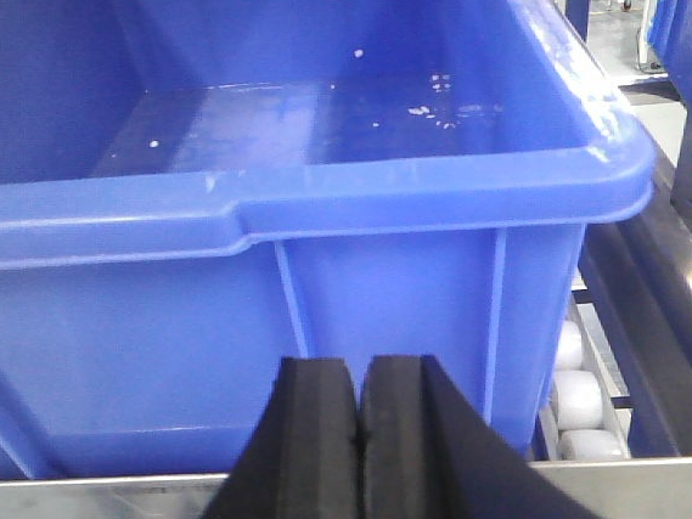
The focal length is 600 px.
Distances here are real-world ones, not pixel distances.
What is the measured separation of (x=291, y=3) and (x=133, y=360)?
45.2 centimetres

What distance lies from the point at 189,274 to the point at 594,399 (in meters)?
0.225

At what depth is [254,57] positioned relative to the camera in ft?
1.998

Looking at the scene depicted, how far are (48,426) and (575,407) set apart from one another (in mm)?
247

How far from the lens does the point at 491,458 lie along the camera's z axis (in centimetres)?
7.9

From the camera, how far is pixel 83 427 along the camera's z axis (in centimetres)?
25.6

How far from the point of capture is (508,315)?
209 millimetres

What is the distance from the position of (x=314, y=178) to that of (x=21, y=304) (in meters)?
0.112

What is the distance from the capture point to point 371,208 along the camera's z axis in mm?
166

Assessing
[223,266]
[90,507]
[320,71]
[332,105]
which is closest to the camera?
[223,266]

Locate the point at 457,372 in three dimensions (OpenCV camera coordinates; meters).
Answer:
(0.043, 0.043, 0.230)

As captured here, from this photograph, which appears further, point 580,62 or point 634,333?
point 634,333

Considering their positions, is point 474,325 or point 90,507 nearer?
point 474,325

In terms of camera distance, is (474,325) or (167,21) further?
(167,21)

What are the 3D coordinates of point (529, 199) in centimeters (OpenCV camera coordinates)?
(5.0, -1.6, 16.2)

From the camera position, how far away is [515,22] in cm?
25.7

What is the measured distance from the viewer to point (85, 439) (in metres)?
0.262

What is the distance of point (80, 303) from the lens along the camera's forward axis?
205 mm

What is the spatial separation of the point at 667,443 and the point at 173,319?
278mm

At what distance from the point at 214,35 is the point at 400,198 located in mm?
501

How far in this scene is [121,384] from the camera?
0.773ft

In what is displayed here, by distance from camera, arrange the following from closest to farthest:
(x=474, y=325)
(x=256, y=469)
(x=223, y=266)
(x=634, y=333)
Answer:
(x=256, y=469) < (x=223, y=266) < (x=474, y=325) < (x=634, y=333)

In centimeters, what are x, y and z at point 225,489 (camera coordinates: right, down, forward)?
(-1.5, 2.9, 7.8)
